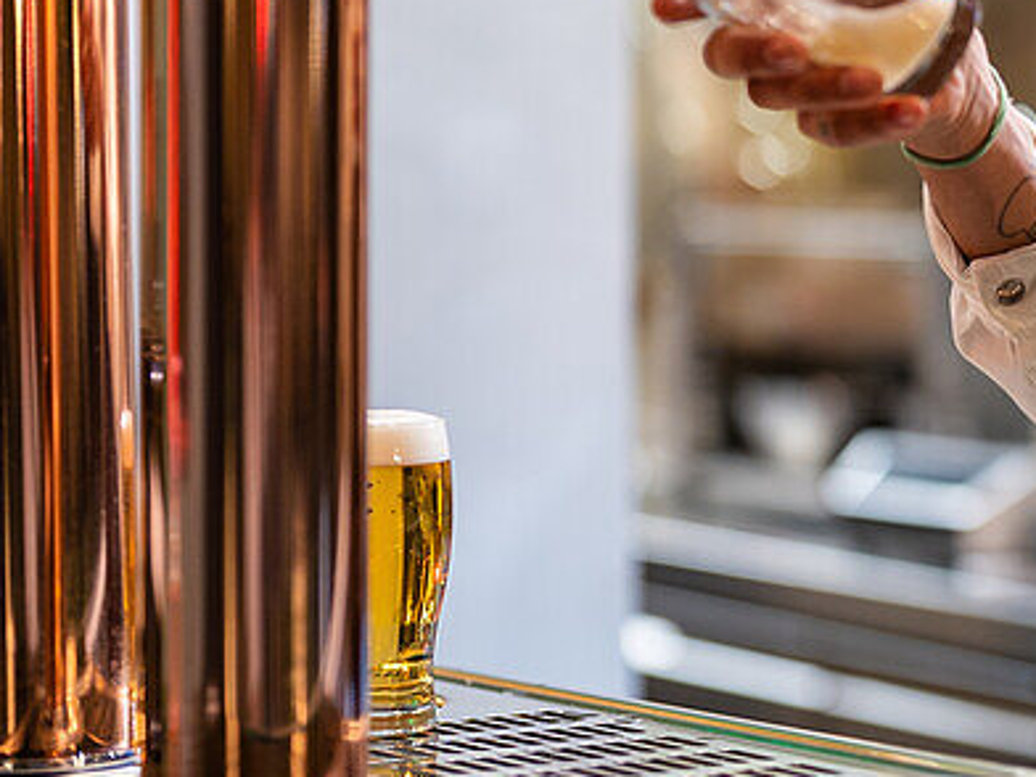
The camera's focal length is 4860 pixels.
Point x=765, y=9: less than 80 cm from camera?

Nope

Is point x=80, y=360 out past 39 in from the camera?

Yep

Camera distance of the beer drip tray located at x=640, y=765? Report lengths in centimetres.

192.9 cm

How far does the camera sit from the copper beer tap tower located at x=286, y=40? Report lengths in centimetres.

173.6 cm

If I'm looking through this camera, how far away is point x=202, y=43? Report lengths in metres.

1.739 m

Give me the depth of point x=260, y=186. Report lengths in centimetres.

173.5 cm

